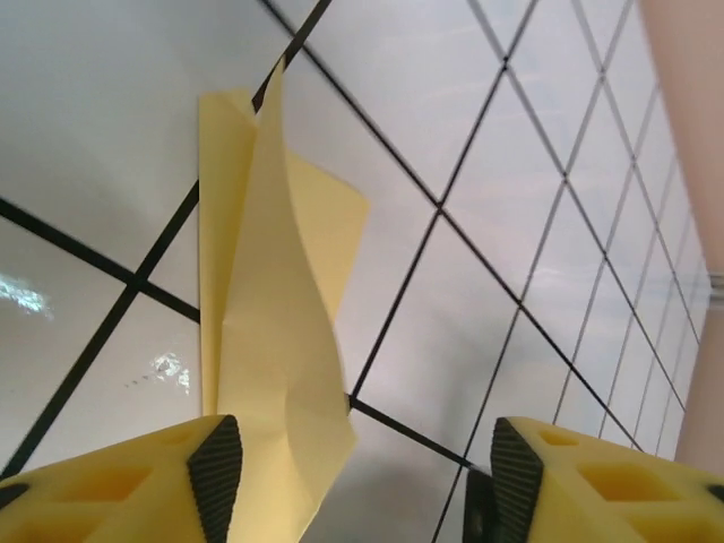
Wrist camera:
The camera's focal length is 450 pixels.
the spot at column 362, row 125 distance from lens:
182 mm
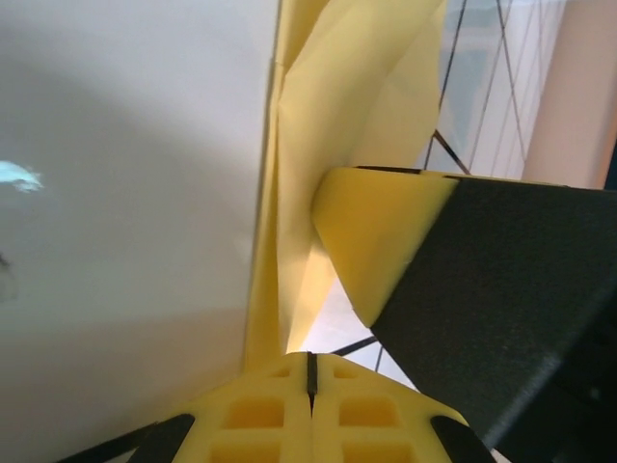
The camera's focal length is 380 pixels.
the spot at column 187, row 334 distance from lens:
77 mm
